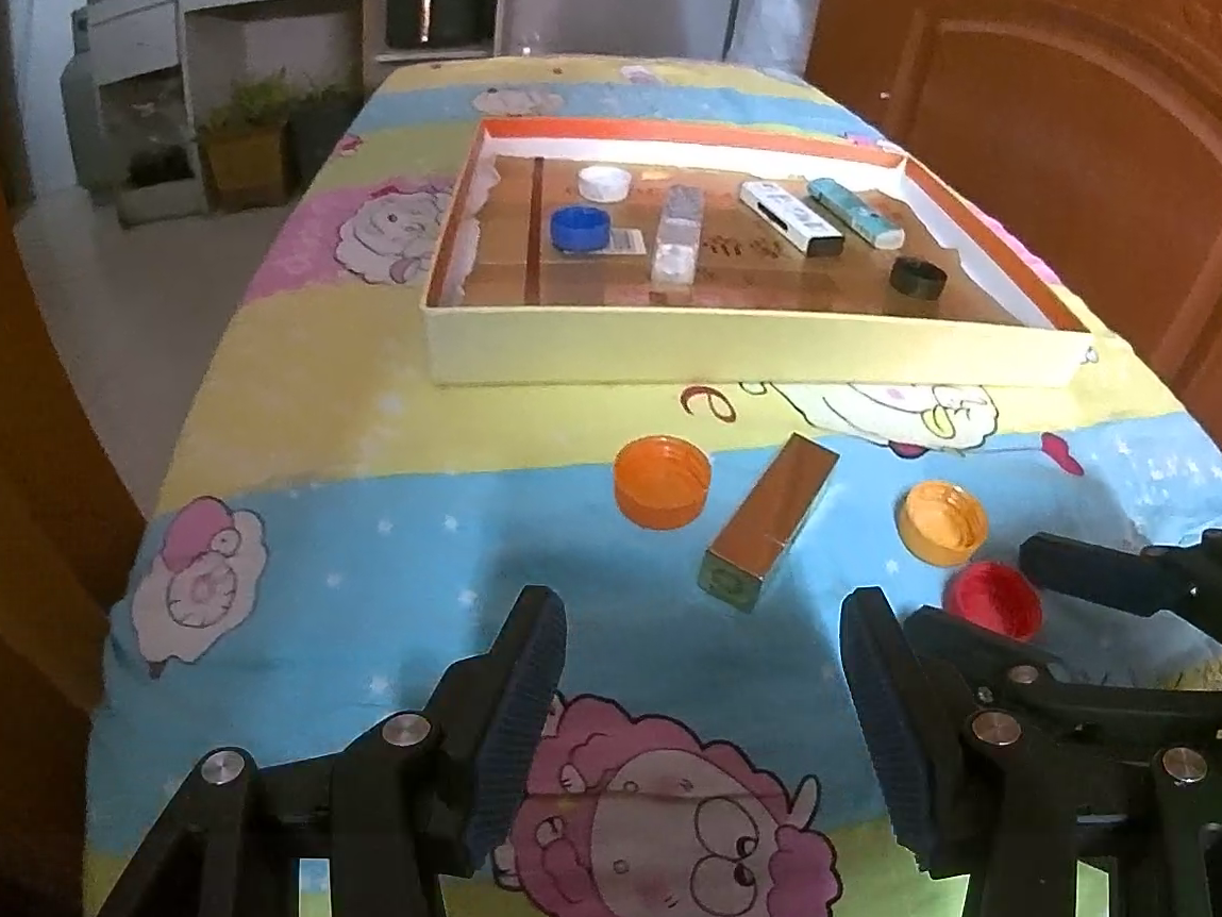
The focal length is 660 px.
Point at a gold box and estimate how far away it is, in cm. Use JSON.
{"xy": [773, 522], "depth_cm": 18.9}
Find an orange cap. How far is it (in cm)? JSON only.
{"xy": [662, 485], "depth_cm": 20.2}
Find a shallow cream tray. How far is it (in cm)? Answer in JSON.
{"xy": [752, 352], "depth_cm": 25.0}
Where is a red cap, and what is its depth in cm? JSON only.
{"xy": [993, 599], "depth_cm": 18.9}
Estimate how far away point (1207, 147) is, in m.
0.44
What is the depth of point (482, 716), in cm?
8.0
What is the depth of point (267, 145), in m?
1.25
